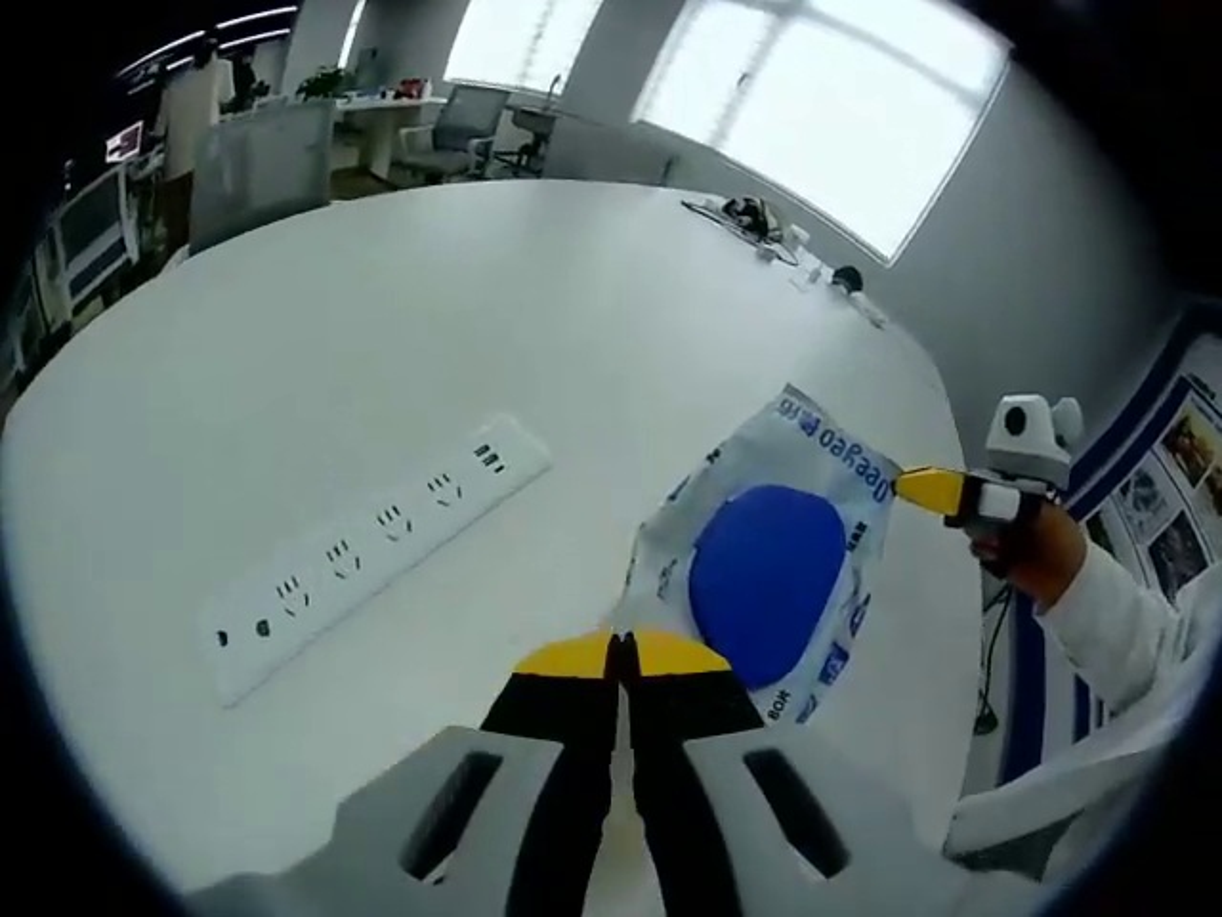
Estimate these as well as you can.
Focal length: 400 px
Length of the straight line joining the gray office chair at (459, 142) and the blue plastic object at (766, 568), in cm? around 278.7 centimeters
